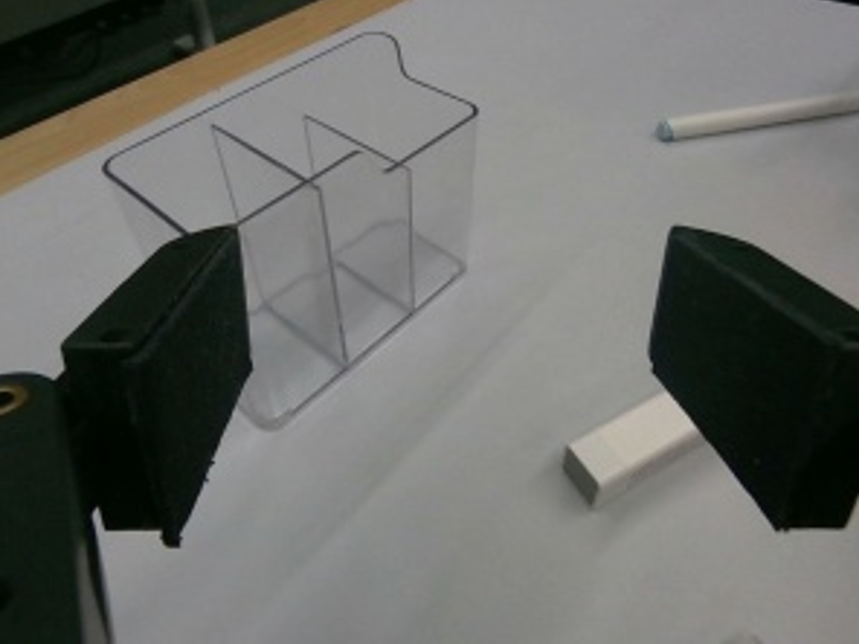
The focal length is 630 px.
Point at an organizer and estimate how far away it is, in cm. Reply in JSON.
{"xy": [343, 230], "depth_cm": 21.9}
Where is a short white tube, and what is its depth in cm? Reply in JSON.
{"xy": [840, 102], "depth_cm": 38.5}
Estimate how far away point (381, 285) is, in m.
0.259
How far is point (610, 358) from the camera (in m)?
0.270
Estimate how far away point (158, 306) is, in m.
0.080
